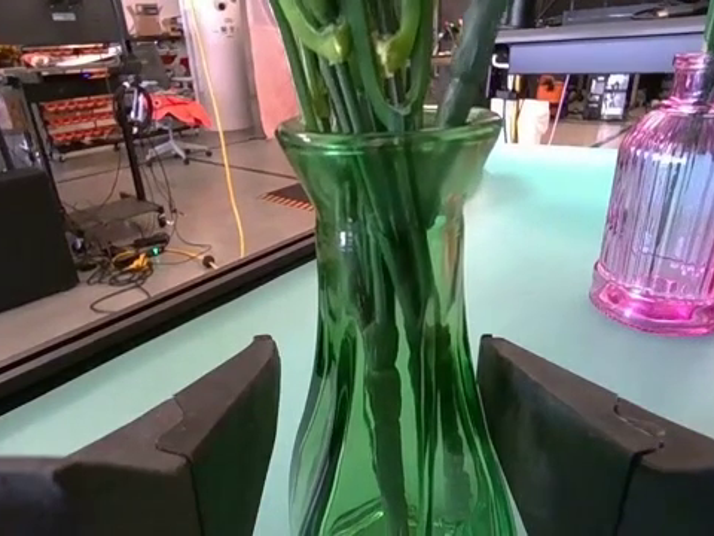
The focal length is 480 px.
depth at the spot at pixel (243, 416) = 0.08 m
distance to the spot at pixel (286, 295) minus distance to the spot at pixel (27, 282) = -1.80 m
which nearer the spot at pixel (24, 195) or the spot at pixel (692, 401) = the spot at pixel (692, 401)
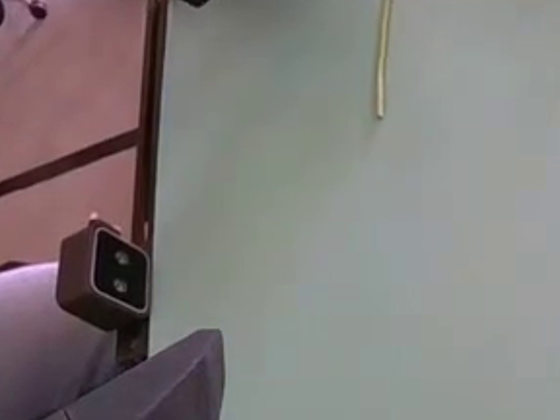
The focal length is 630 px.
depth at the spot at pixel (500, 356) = 0.27 m
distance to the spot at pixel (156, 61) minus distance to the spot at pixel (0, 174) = -1.68 m
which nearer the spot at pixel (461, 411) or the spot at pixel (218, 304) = the spot at pixel (461, 411)
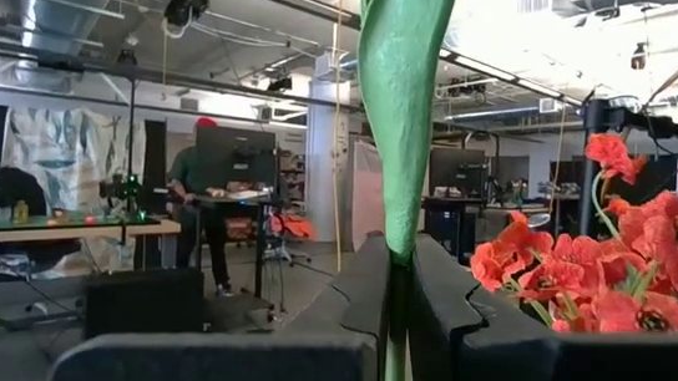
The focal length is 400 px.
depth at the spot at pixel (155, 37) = 4.69 m
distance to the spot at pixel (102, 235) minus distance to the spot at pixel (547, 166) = -2.45 m
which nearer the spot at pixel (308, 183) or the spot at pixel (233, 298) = the spot at pixel (233, 298)
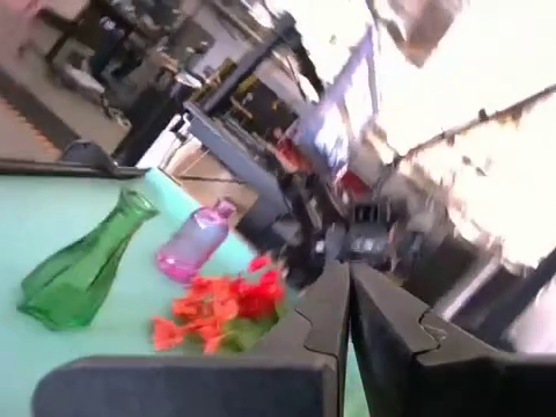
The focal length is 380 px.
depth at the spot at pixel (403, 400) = 0.06 m
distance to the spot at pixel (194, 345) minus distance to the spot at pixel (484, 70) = -2.69 m
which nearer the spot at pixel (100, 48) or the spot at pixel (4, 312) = the spot at pixel (4, 312)
